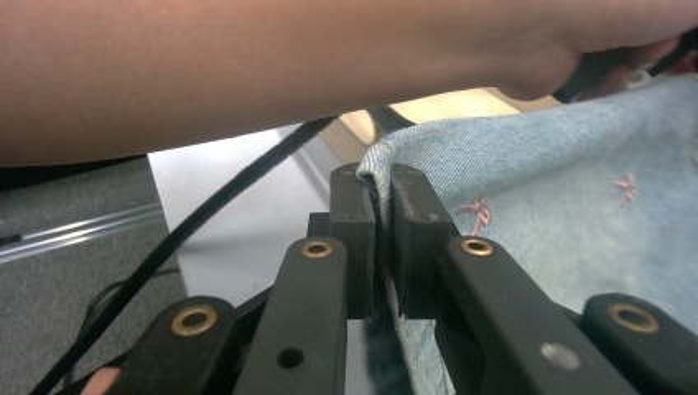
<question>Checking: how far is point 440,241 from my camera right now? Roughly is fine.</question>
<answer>82 millimetres.</answer>
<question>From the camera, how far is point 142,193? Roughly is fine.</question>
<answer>1149 millimetres.</answer>
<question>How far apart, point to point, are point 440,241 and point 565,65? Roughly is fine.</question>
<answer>152 millimetres.</answer>
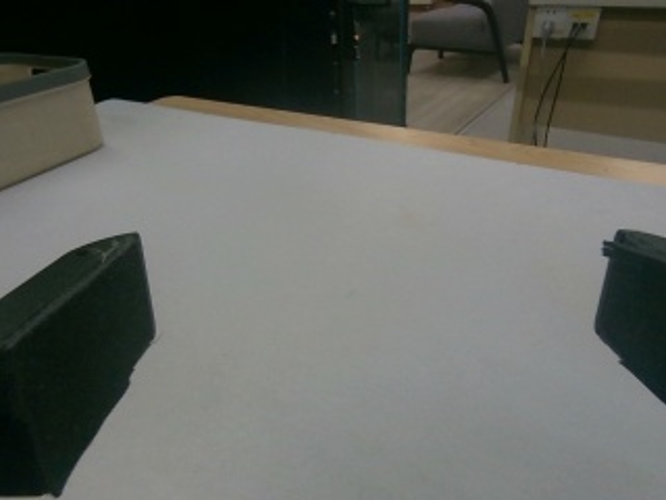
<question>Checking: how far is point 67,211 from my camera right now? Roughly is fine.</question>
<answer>392 millimetres.</answer>
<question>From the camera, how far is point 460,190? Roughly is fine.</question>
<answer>376 millimetres.</answer>
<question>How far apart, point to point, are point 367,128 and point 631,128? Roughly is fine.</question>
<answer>1159 millimetres.</answer>
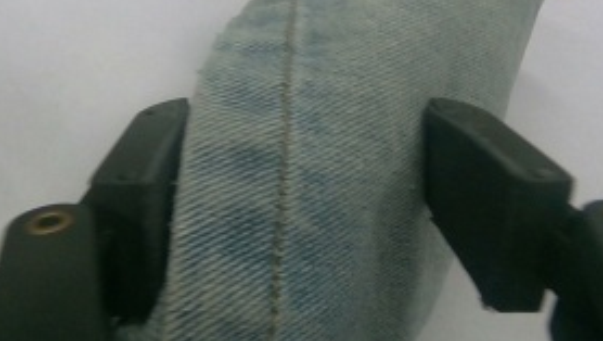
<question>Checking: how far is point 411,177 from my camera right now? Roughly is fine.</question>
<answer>96 millimetres.</answer>
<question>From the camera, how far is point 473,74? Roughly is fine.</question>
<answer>118 millimetres.</answer>
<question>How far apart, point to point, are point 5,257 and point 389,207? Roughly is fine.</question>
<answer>64 millimetres.</answer>
